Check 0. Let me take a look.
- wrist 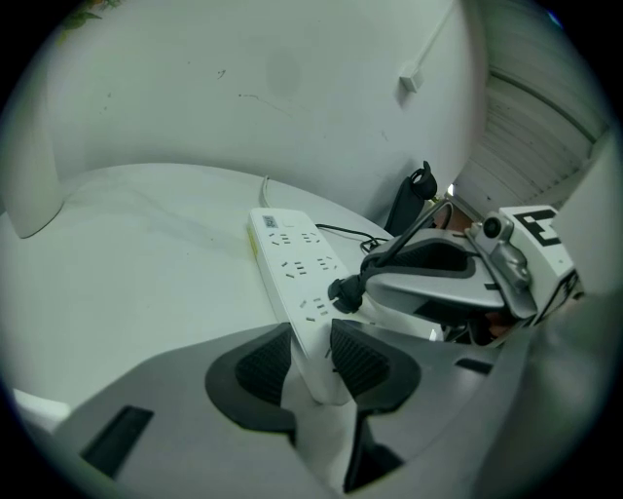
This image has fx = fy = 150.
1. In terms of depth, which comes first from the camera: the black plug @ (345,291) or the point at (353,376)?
the point at (353,376)
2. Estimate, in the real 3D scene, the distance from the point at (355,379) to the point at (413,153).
about 1011 mm
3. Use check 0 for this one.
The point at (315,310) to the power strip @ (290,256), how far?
about 58 mm
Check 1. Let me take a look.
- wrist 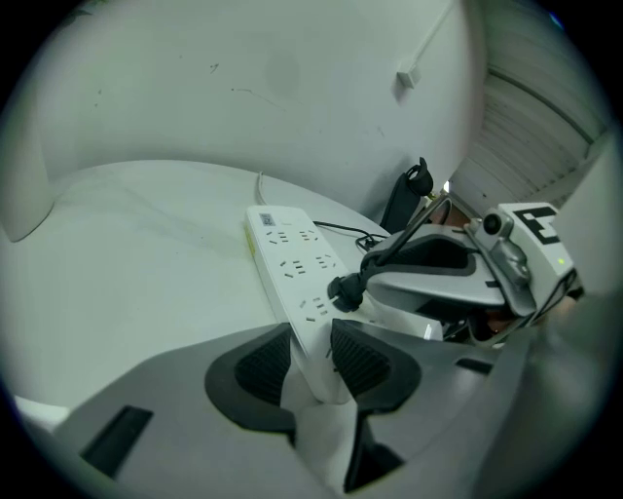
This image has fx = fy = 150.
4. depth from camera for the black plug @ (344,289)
about 137 mm
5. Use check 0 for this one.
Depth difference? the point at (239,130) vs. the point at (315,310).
about 150 mm
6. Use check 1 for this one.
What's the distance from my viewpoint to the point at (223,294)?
about 122 mm
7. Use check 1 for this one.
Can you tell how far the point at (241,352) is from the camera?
about 61 mm
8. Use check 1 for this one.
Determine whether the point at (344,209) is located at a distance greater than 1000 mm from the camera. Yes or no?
no
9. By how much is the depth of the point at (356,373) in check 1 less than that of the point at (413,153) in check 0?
577 mm
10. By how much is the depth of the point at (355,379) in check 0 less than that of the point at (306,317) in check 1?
43 mm
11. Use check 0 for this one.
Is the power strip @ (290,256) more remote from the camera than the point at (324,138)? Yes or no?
no
